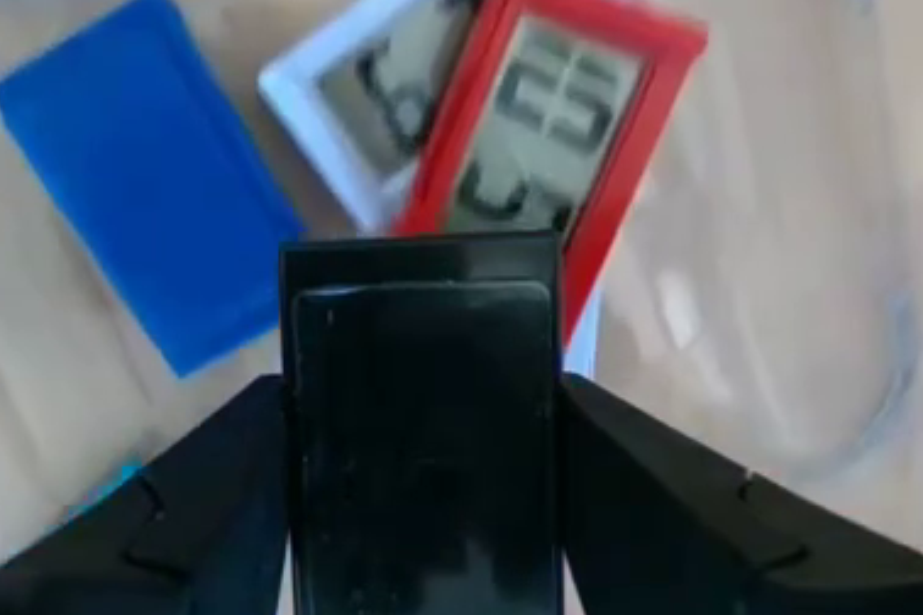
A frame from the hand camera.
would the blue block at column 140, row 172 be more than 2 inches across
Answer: no
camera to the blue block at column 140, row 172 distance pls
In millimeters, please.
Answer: 140
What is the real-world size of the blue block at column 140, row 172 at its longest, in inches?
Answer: 2.4
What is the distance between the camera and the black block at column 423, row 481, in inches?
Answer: 3.8
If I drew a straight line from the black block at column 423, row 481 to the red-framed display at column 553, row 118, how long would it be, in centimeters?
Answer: 6.4
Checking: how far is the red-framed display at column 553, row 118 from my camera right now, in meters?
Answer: 0.128
